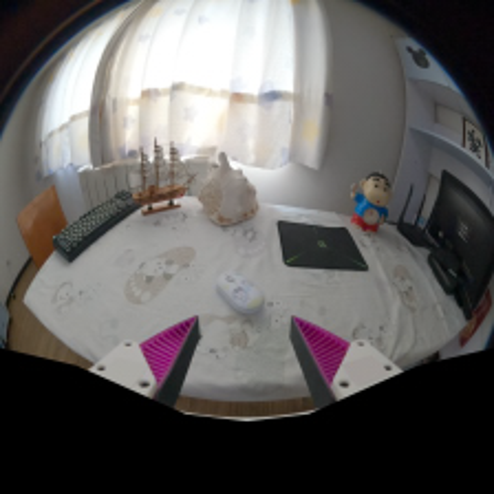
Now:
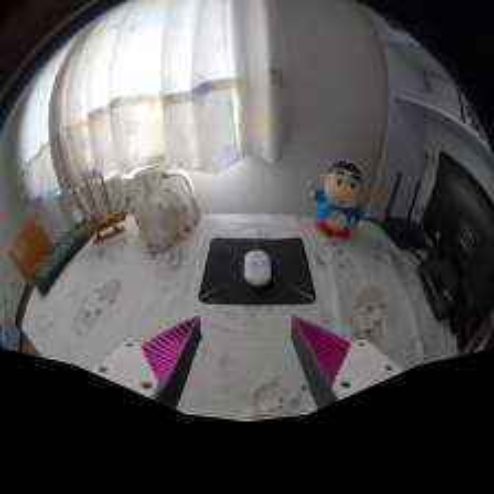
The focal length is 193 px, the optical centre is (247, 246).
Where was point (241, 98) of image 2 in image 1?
[294, 111]
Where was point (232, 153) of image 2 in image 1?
[285, 155]
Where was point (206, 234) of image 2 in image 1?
[270, 217]
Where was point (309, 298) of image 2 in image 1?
[364, 268]
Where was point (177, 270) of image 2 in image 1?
[254, 241]
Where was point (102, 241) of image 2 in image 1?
[154, 213]
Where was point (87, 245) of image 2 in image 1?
[133, 216]
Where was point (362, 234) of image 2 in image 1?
[385, 231]
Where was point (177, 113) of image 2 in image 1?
[242, 111]
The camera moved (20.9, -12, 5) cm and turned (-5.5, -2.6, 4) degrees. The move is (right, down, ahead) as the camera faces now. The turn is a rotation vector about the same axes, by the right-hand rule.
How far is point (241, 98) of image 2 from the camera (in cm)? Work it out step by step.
Match in image 1: (294, 111)
Lens distortion: too large to triangulate
Depth by eye ~ 53.6 cm
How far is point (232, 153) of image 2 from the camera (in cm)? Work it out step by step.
Match in image 1: (285, 155)
Lens distortion: too large to triangulate
Depth by eye ~ 61.5 cm
